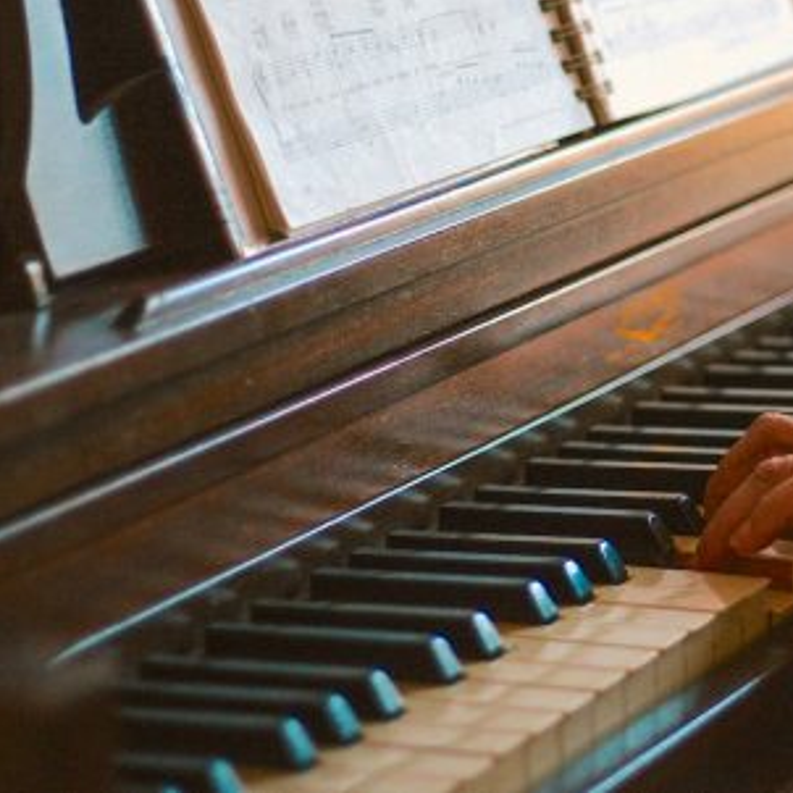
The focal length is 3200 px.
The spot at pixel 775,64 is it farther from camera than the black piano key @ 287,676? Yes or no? yes
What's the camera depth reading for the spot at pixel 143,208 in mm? 1151 mm
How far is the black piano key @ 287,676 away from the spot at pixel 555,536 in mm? 165 mm
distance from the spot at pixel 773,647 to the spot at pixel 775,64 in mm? 429 mm
